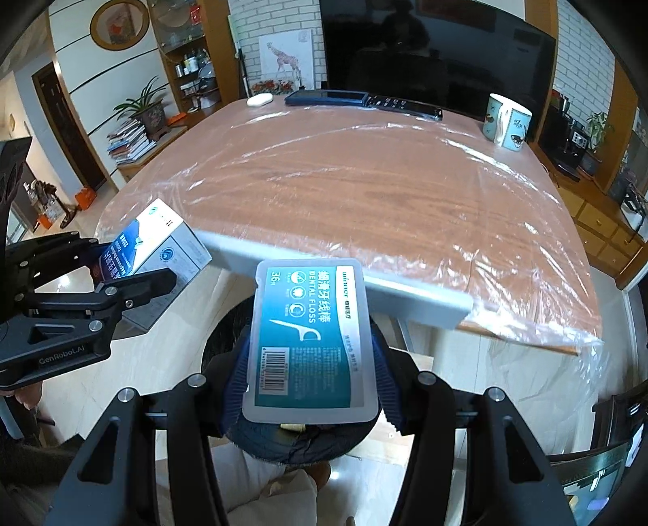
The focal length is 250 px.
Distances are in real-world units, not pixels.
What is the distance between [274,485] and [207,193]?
0.607m

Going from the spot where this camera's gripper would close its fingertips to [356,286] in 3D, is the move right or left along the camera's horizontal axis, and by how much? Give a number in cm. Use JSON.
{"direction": "right", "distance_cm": 1.9}

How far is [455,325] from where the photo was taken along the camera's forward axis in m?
0.156

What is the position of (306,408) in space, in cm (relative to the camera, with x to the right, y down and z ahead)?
(-0.2, 5.2, 8.5)

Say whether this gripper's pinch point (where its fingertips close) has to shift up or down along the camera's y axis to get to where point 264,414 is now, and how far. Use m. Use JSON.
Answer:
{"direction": "down", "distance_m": 0.018}

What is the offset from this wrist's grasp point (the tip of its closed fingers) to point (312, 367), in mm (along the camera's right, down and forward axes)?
(-1, 1, -35)

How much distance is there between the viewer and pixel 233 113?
1.427 feet

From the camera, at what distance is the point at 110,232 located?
26.6 cm

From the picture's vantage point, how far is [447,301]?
0.464ft

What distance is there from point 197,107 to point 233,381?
2232 mm

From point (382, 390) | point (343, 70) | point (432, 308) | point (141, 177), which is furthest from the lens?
point (343, 70)

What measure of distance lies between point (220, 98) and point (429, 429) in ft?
7.112

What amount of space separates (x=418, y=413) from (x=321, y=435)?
31.9cm

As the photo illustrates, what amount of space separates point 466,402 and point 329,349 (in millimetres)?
58

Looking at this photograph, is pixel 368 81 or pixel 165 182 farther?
pixel 368 81

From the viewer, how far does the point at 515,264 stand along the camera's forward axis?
0.550 ft

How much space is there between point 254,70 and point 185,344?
6.041 feet

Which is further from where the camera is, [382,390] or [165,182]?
[165,182]

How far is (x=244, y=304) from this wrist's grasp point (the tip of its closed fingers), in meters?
0.221

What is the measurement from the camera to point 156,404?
0.218 ft

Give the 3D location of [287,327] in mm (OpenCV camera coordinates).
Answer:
(-10, 23, 104)

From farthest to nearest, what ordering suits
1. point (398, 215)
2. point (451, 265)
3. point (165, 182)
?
1. point (165, 182)
2. point (398, 215)
3. point (451, 265)

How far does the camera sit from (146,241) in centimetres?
12.9

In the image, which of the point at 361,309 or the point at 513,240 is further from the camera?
the point at 513,240

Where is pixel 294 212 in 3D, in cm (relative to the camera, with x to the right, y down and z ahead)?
(-1.6, -5.5, 22.5)

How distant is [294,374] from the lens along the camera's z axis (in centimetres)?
9.2

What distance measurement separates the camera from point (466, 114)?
933 millimetres
